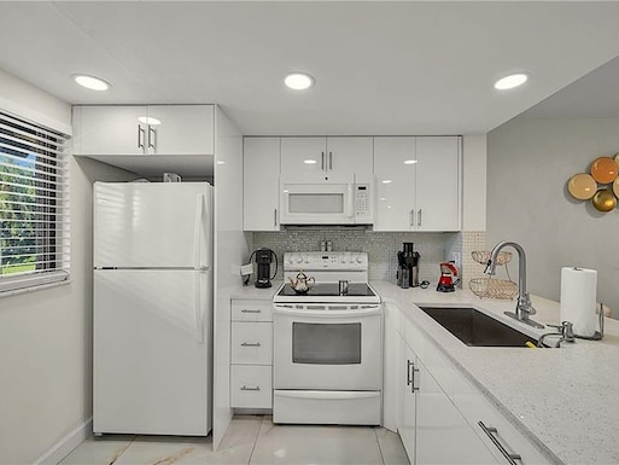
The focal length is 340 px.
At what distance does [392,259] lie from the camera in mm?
3067

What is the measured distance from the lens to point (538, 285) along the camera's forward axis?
3141 mm

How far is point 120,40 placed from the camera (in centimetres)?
137

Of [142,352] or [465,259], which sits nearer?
[142,352]

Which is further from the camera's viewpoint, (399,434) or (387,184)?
(387,184)

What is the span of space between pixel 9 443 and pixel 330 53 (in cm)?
242

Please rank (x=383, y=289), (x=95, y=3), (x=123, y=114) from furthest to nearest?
(x=383, y=289) > (x=123, y=114) > (x=95, y=3)

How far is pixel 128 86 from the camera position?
6.02ft

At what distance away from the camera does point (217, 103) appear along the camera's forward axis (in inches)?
81.5

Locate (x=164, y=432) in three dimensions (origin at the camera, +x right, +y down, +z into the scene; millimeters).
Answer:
(-919, 1271, 2124)

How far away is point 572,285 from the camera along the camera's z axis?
1.46 meters

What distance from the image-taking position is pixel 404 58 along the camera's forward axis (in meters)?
1.51

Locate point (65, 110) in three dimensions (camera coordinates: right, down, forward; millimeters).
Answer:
(-1504, -751, 2062)

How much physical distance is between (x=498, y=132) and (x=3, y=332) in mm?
3852

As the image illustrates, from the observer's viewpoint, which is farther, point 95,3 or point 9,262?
point 9,262

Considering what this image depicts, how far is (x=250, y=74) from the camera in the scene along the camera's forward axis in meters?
1.67

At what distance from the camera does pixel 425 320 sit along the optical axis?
71.0 inches

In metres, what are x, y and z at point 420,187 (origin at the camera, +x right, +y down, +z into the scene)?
(0.91, -0.37, 2.76)

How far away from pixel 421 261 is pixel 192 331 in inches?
80.3

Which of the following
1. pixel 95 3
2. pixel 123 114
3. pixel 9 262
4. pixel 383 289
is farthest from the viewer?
pixel 383 289

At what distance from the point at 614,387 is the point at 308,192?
6.89 feet

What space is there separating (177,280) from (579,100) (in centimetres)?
331

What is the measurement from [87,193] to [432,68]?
7.26 feet
